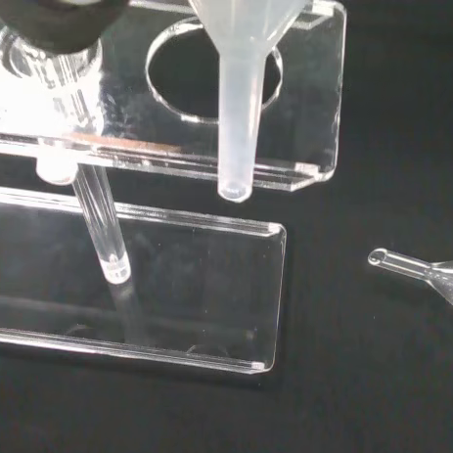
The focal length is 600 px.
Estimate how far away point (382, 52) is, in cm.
45.8
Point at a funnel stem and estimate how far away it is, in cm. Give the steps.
Position in the image: (392, 261)
Edges: (370, 254), (428, 273)
Apparent size = sqrt((428 - 370)^2 + (273 - 254)^2) = 61 px
True size ≈ 3.6 cm
Distance = focal length * true size / apparent size = 600 * 3.6 / 61 = 35.4 cm
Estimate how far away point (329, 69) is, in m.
0.201
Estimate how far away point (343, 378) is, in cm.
34.1
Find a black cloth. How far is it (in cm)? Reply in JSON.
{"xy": [389, 381], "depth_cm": 34.2}
